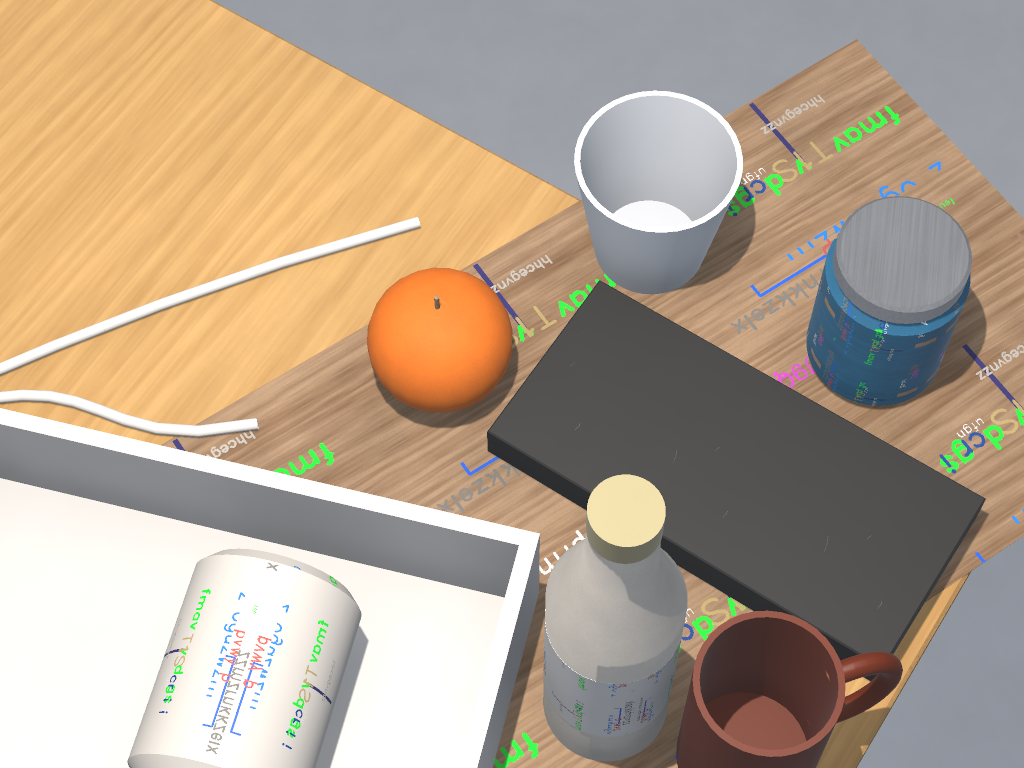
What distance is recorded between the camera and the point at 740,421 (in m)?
1.01

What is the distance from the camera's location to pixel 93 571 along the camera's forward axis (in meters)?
1.00

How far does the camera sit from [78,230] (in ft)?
3.60

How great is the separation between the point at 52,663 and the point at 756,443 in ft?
1.19

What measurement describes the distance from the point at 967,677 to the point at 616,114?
3.372 ft

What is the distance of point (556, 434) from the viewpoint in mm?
1011

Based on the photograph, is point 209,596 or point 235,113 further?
point 235,113

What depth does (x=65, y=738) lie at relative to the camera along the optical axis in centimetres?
96.3

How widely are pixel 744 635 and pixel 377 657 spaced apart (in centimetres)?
19.0

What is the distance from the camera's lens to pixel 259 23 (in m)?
2.25

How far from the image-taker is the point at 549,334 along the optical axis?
106.4 cm

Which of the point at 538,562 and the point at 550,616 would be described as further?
the point at 538,562

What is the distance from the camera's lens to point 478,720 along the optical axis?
2.925 ft

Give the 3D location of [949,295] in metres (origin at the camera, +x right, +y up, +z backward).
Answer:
(0.207, 0.042, -0.957)

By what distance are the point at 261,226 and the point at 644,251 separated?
0.22m

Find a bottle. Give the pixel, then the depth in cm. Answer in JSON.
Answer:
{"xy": [613, 626], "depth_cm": 81.9}

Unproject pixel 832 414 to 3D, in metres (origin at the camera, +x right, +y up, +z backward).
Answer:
(0.161, -0.015, -1.015)

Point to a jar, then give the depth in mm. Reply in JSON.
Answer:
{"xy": [889, 300], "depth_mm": 956}

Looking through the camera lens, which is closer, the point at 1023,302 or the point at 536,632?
the point at 536,632
